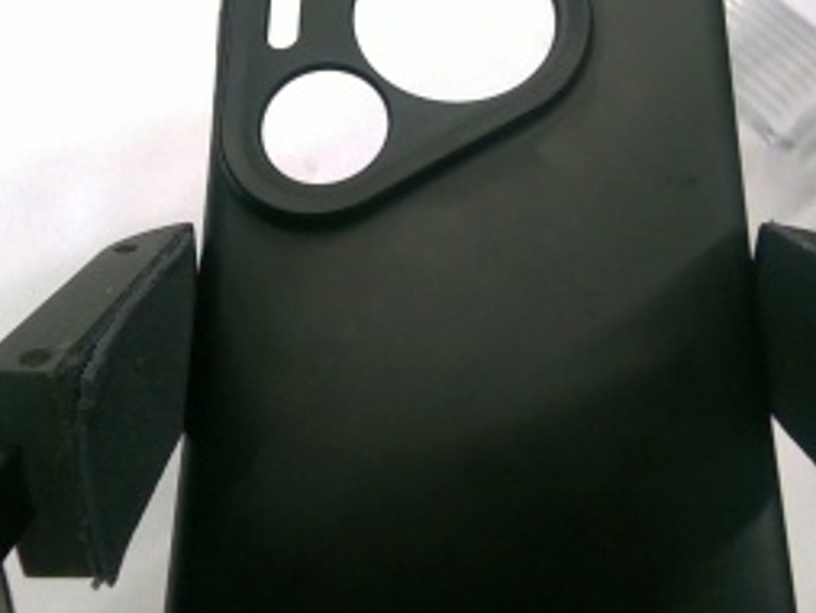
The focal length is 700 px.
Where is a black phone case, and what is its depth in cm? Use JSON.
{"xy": [478, 459], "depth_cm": 8.6}
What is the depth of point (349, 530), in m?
0.09
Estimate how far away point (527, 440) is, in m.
0.09
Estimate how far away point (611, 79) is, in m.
0.10
